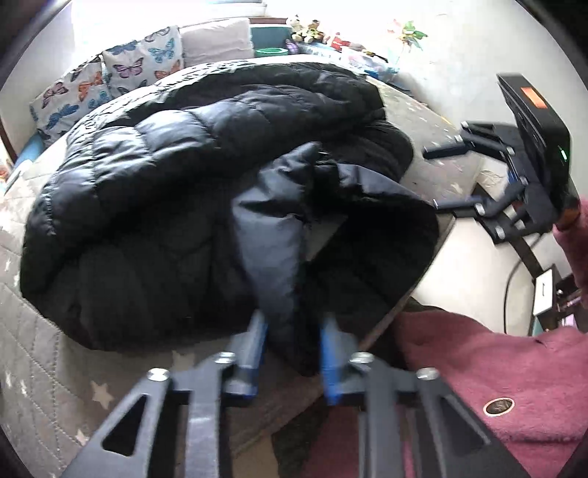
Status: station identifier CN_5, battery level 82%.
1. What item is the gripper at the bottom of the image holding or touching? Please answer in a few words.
A puffer jacket
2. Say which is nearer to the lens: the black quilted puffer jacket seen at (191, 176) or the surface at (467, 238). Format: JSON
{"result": "black quilted puffer jacket seen at (191, 176)"}
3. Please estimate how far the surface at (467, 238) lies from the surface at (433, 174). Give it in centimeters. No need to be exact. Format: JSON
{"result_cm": 125}
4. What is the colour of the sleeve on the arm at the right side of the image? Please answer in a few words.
Dusty pink or maroon
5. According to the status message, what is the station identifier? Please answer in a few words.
CN_5
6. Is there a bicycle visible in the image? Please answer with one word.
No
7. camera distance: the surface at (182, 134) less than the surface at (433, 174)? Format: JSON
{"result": true}
